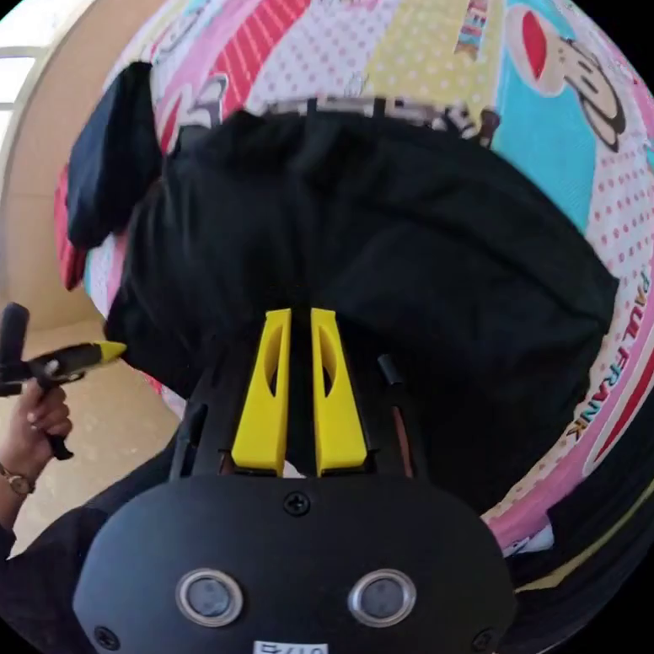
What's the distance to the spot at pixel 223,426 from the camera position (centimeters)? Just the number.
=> 6.4
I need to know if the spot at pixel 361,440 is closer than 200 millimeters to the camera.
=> yep
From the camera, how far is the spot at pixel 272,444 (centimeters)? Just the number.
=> 6.2
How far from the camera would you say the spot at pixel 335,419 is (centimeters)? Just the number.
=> 7.2
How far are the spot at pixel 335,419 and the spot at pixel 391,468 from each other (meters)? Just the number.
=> 0.023
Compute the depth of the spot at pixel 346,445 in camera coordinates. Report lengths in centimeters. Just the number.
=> 6.5
